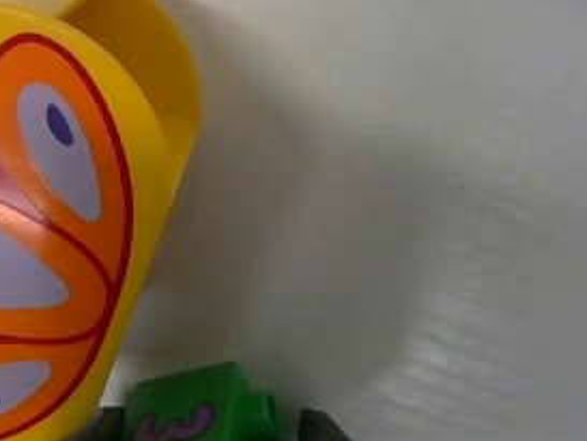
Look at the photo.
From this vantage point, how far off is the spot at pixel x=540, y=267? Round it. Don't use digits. Thirteen centimetres
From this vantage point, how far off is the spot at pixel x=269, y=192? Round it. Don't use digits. Thirteen centimetres
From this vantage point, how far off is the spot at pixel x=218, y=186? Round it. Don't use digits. Thirteen centimetres
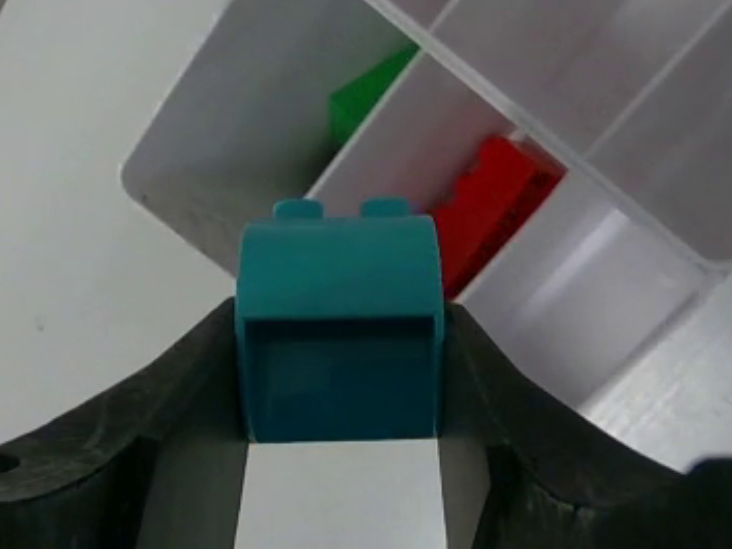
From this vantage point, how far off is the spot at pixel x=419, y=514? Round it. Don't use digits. Thirty-six centimetres
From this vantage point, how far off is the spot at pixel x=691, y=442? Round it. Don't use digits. Thirty centimetres
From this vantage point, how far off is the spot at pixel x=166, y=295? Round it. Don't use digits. Forty-two centimetres
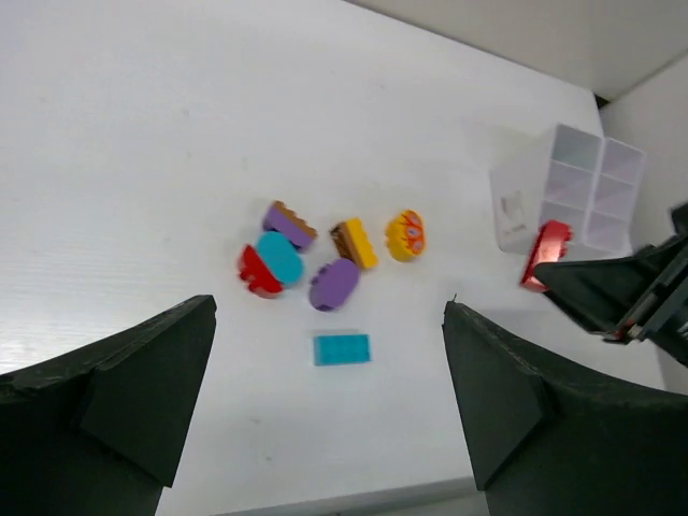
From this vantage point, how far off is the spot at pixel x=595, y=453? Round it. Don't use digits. Six centimetres
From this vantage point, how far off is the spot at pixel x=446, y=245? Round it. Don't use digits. Sixty-one centimetres
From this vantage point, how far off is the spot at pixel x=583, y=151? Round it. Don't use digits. Sixty-three centimetres
